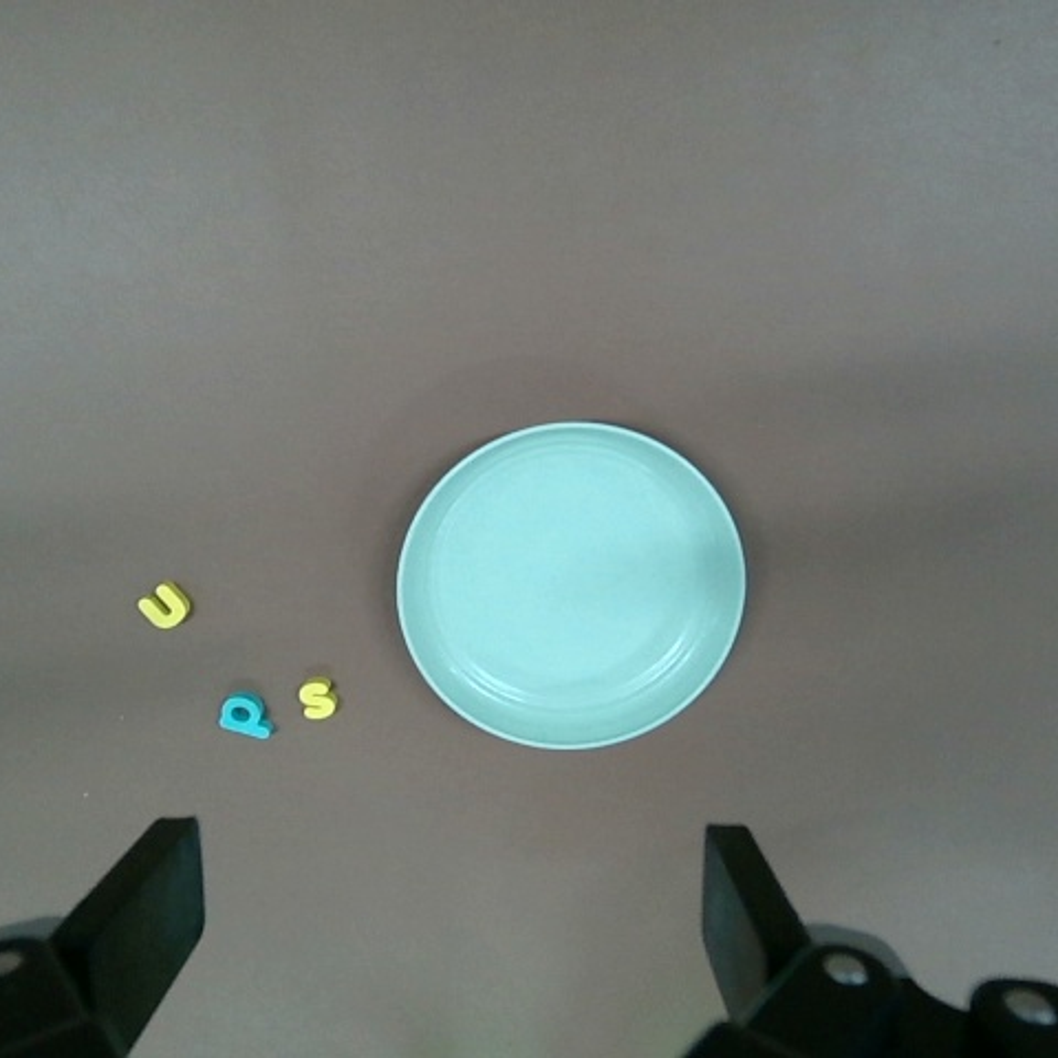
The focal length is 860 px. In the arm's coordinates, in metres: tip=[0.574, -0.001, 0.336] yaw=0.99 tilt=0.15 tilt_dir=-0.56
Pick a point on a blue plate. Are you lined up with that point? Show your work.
Blue plate: at (571, 563)
Spot straight below the gripper: (489, 483)
Gap right in the picture: about 0.048 m
Gap up in the picture: about -0.049 m
Picture right, in the arm's axes = (cos(yaw), sin(yaw)) = (cos(0.99), sin(0.99)) = (0.549, 0.836)
Picture up, in the arm's axes = (-sin(yaw), cos(yaw)) = (-0.836, 0.549)
Move = gap right * picture right + gap up * picture up = 0.048 * (0.549, 0.836) + (-0.049) * (-0.836, 0.549) = (0.067, 0.013) m
New position = tip + move = (0.574, -0.001) + (0.067, 0.013) = (0.641, 0.012) m
Distance to move = sqrt(0.067^2 + 0.013^2) = 0.068 m
Lined up (within 0.02 m)? 0.068 >= 0.02, so no
